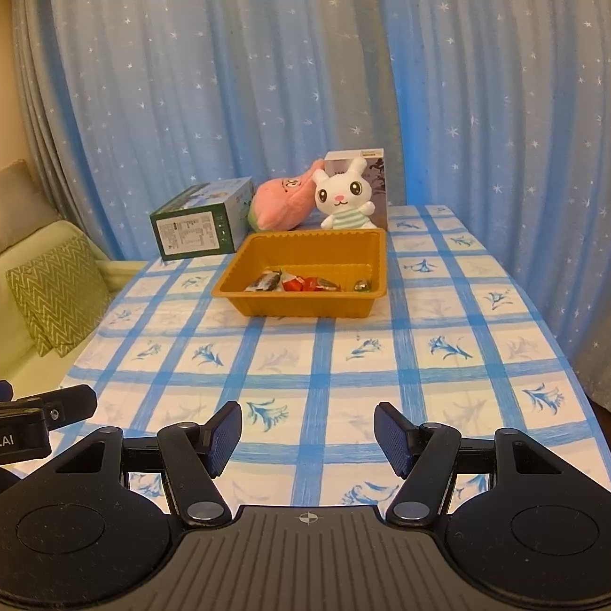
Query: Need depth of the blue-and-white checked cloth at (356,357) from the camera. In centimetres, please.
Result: I'd say 49.1 cm.
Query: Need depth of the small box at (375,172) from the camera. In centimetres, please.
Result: I'd say 73.0 cm.
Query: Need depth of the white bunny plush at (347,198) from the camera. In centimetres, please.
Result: I'd say 70.6 cm.
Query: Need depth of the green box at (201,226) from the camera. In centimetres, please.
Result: I'd say 78.9 cm.
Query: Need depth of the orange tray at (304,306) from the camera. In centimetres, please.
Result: I'd say 55.7 cm.
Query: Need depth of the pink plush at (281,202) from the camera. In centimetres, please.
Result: I'd say 80.7 cm.
